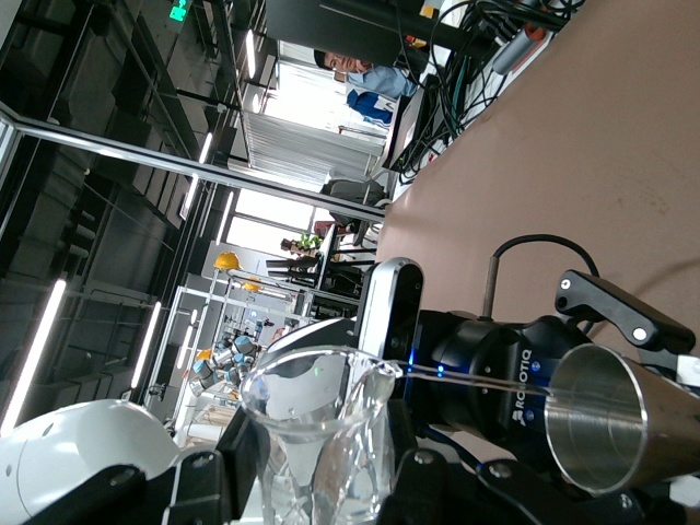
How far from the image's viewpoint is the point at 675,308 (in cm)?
27.6

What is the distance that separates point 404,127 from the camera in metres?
1.20

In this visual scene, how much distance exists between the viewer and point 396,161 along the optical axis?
1.20m

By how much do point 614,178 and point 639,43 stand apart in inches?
5.01

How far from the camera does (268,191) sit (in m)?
1.34

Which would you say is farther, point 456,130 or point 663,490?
point 456,130

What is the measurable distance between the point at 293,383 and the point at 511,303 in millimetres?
373

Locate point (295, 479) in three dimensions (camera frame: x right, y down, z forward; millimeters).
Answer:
(-18, 70, 137)

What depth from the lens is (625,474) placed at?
0.14 meters

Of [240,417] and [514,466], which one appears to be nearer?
[514,466]

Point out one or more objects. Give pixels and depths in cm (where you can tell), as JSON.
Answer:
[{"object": "tiny clear glass cup", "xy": [317, 439]}, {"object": "silvery metal cup", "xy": [614, 420], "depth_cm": 15.1}]

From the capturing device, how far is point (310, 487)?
0.14 m

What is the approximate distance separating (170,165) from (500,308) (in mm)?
1139

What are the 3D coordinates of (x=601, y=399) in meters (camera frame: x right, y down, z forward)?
(0.093, 0.051, 0.157)

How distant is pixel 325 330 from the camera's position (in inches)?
12.00

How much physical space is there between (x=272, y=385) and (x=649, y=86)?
38.6 cm

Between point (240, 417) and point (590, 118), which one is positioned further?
point (590, 118)

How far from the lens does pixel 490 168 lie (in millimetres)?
632
